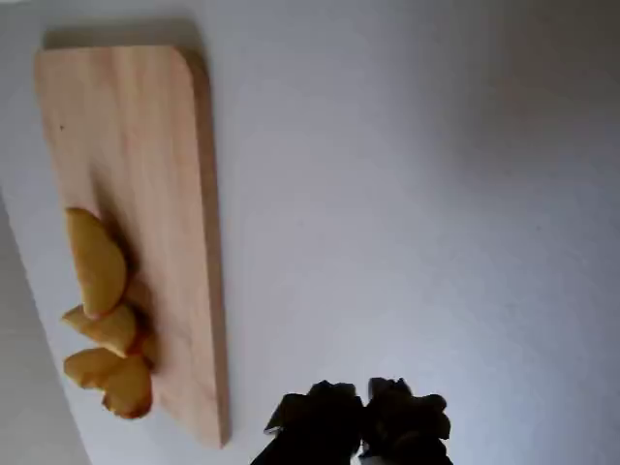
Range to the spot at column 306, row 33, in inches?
4 in.
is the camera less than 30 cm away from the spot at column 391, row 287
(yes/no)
Yes.
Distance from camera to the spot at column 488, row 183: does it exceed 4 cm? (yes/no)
Yes.
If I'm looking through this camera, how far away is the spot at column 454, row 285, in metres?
0.10 m.
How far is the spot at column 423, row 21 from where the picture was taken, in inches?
3 in.
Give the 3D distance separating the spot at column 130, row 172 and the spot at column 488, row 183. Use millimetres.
164 mm.
